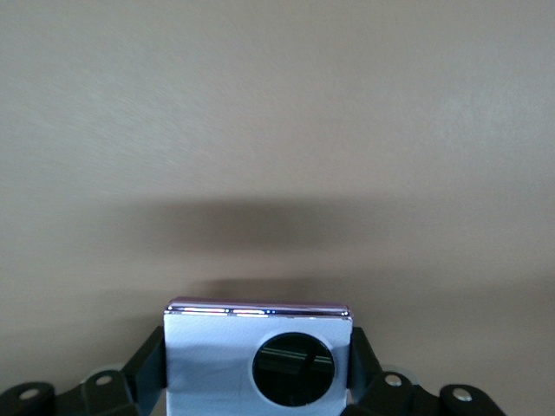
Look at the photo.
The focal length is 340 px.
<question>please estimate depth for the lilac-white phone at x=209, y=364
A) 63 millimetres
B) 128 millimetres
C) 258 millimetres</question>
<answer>B)</answer>
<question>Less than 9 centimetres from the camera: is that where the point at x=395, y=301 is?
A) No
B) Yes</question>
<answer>A)</answer>
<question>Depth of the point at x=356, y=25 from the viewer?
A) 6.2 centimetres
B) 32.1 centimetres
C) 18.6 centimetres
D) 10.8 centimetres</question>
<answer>C)</answer>
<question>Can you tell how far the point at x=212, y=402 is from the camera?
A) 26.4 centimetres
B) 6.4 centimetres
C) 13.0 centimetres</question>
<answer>C)</answer>
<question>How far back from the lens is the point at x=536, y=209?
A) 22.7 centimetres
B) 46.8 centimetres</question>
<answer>A)</answer>
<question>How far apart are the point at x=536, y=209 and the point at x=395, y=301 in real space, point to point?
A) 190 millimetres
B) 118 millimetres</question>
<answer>B)</answer>
